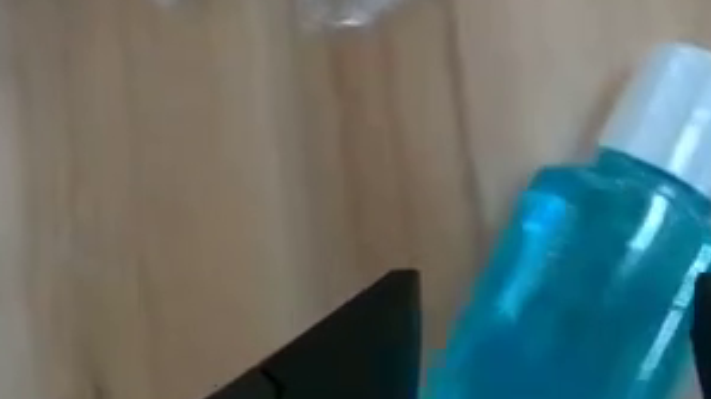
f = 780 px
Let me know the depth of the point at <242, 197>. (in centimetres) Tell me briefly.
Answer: Roughly 13.6 centimetres from the viewpoint.
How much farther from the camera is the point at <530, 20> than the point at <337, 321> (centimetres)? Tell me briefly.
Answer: Looks like 4.2 centimetres.
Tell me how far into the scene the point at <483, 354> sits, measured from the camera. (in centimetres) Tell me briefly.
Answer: Depth: 12.0 centimetres.
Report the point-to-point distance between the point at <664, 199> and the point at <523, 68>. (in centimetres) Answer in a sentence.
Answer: My estimate is 3.4 centimetres.
